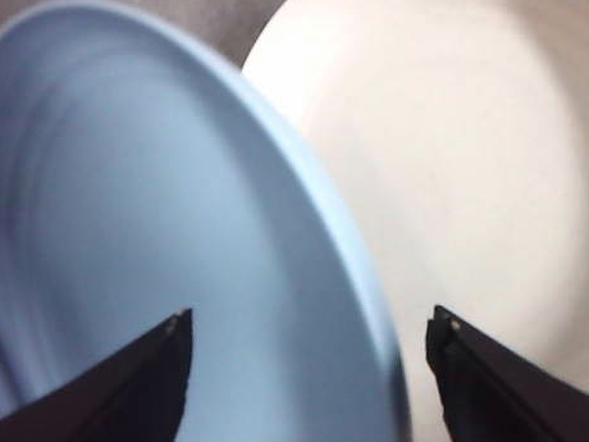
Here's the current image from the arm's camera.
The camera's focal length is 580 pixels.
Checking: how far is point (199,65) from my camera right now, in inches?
6.0in.
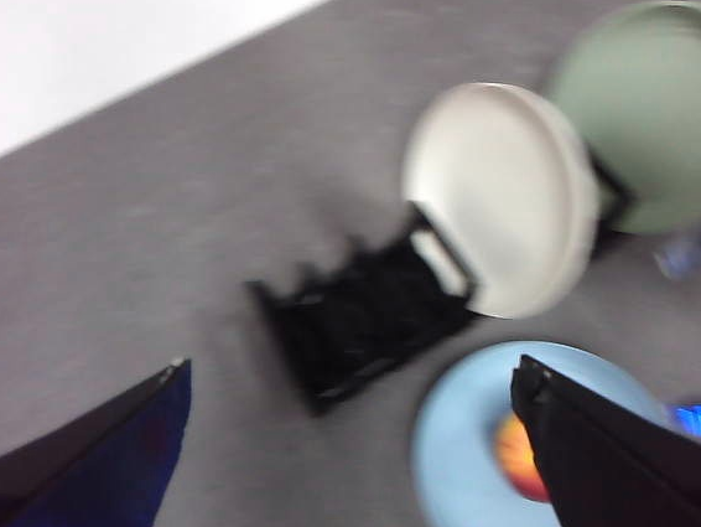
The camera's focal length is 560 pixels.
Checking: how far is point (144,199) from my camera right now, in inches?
26.7in.
